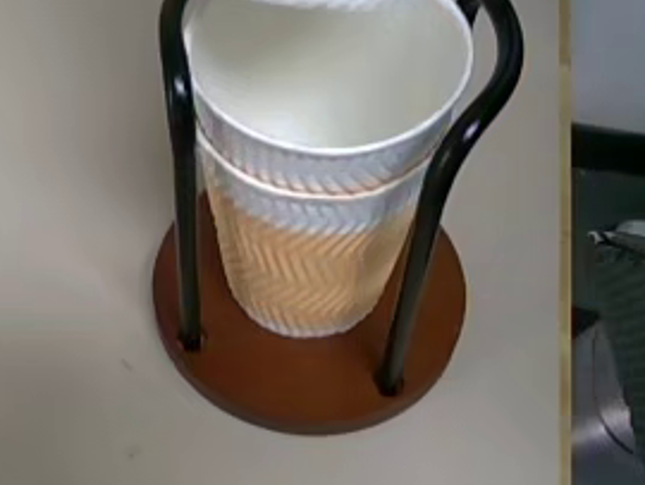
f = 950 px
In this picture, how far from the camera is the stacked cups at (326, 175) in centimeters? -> 22 cm.
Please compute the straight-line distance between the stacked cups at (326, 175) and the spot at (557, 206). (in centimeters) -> 16 cm.
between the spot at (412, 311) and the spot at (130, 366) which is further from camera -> The spot at (130, 366).
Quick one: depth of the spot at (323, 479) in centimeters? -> 29 cm.
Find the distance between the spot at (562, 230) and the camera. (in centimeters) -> 35 cm.
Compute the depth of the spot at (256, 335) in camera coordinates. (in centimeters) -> 31 cm.
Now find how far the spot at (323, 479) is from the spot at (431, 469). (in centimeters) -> 3 cm.
